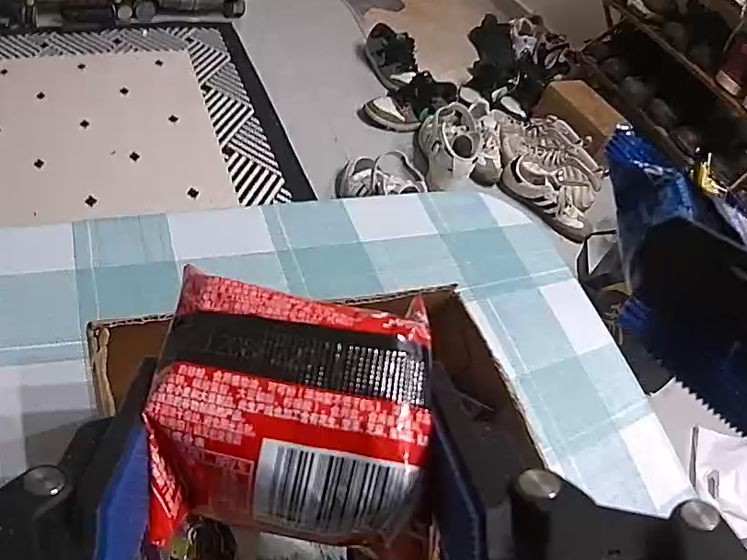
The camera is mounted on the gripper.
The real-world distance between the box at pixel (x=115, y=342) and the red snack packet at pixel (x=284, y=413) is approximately 185 millimeters.
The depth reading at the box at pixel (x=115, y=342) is 254 millimeters.
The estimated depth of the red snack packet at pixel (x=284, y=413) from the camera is 90 millimeters.
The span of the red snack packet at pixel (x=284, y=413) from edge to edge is 49 millimeters.
